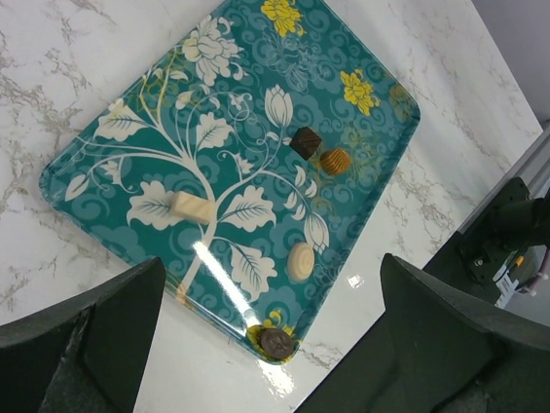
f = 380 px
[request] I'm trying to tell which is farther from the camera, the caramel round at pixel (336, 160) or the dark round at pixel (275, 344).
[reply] The caramel round
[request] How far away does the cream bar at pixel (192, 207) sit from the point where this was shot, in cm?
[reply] Approximately 33.3 centimeters
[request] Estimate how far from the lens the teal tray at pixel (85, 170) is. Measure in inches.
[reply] Approximately 12.4 inches
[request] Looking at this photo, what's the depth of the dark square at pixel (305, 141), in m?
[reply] Approximately 0.403 meters
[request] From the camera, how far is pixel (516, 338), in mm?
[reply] Approximately 70 millimeters
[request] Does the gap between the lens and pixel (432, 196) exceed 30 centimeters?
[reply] Yes
